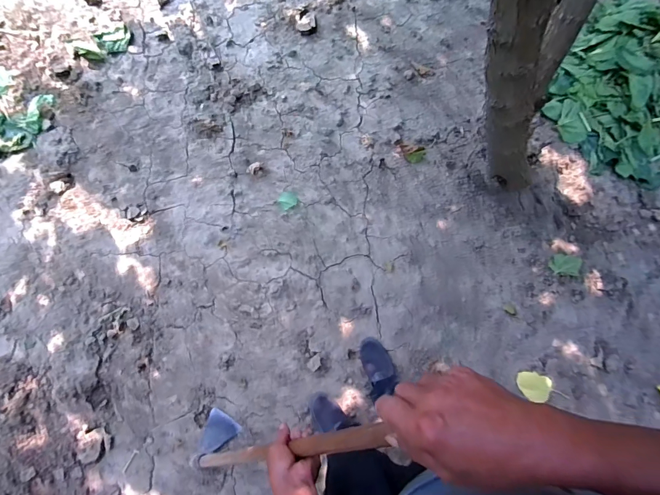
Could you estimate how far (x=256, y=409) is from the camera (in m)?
1.256

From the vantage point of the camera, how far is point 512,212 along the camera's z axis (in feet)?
4.932

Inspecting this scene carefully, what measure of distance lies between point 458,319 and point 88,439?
133.8 cm

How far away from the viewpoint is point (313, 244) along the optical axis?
1378mm

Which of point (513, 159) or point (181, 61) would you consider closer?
point (513, 159)

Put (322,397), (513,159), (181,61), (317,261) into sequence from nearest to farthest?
(513,159), (322,397), (317,261), (181,61)

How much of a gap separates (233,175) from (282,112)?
0.335 m

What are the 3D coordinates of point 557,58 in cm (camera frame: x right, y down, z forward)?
(65.2, -54.1, 105.0)

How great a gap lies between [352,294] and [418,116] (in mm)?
817

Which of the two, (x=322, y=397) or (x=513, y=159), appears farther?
(x=322, y=397)

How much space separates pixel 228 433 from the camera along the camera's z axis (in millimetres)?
1235

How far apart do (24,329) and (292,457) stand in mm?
1213

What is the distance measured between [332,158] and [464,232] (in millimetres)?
606

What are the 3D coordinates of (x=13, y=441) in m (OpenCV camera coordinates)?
(-1.008, 0.619, 1.168)

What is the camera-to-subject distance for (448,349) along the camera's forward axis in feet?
4.479

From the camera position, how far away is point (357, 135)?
1514 mm

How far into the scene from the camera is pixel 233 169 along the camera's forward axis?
1449 millimetres

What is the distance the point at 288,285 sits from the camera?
1.353 m

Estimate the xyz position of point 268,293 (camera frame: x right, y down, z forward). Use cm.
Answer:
(-22.7, 17.0, 134.2)

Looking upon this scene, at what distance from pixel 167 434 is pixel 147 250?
64.3cm

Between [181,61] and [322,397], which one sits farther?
[181,61]

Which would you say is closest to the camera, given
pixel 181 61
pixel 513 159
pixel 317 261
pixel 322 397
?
pixel 513 159

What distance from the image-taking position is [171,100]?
1511 mm
